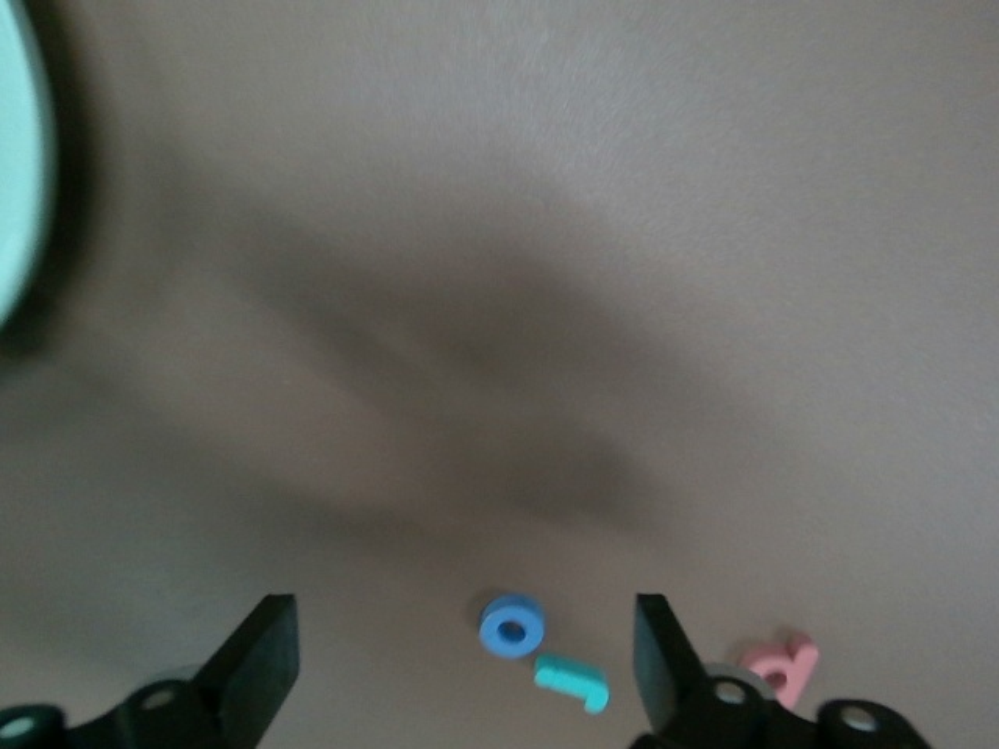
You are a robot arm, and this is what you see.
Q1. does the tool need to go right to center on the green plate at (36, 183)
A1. no

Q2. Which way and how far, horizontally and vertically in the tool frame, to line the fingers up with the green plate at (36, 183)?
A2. 0.119 m to the left / 0.116 m up

